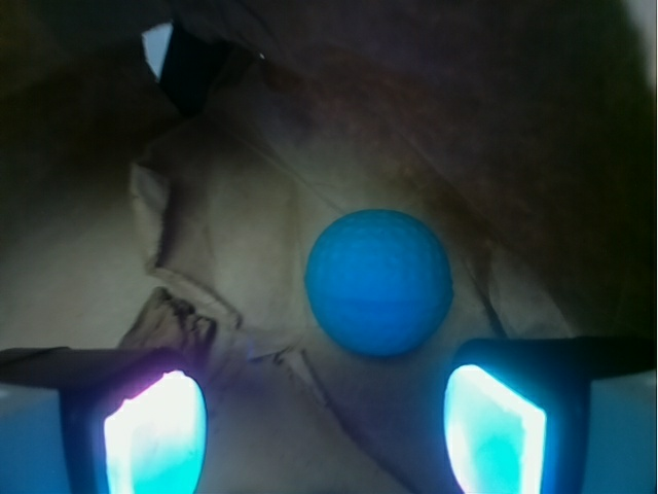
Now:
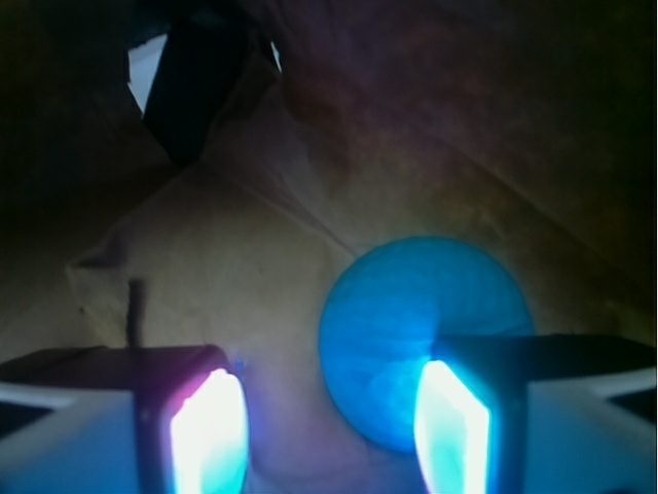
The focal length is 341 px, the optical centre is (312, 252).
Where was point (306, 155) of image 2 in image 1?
[280, 115]
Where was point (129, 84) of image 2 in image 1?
[146, 57]
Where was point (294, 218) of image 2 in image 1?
[271, 162]
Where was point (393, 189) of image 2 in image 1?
[343, 143]
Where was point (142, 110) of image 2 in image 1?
[157, 76]
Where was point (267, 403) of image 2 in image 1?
[247, 285]
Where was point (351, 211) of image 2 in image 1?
[312, 158]
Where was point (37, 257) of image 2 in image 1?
[93, 187]
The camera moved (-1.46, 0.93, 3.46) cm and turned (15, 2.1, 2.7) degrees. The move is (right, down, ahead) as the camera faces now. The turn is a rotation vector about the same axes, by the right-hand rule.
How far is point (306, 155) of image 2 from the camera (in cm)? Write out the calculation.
Same point in image 1: (280, 115)
Lens distortion: small
With the camera's turn undone = (280, 115) rotated by (-15, -2.1, -2.7) degrees = (266, 212)
Shift in y = 212 - 155 = 57 px
Pixels from centre = 212 - 252 = -40 px
Depth = (focal length × move down - pixels from centre × move ahead) / shift = (341 × 0.93 - (-40) × 3.46) / 57 = (317.13 - (-138.4)) / 57 = 455.53 / 57 = 8.0 cm
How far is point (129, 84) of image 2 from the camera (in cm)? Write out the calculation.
Same point in image 1: (146, 57)
Lens distortion: too large to triangulate
Estimated depth ≈ 7.7 cm
